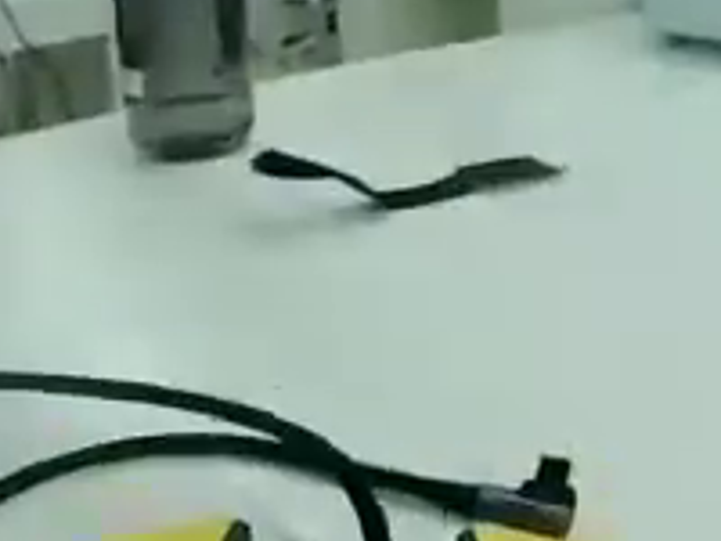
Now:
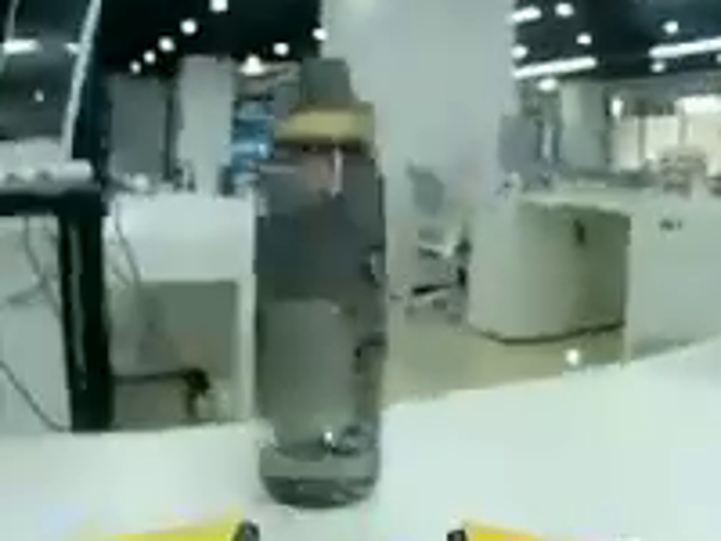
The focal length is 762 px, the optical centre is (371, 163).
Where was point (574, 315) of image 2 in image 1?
hidden
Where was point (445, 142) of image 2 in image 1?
out of view
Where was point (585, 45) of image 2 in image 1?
out of view
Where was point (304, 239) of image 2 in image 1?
out of view
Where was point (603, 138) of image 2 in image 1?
out of view
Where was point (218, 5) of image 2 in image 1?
out of view
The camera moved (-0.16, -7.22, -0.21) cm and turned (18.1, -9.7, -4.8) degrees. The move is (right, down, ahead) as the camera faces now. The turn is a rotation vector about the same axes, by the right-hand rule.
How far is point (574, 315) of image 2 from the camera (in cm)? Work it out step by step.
Same point in image 1: hidden, so can't triangulate
Depth by eye ≈ 375.8 cm
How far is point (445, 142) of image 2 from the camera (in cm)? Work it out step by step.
Same point in image 1: out of view, so can't triangulate
Depth by eye ≈ 520.4 cm
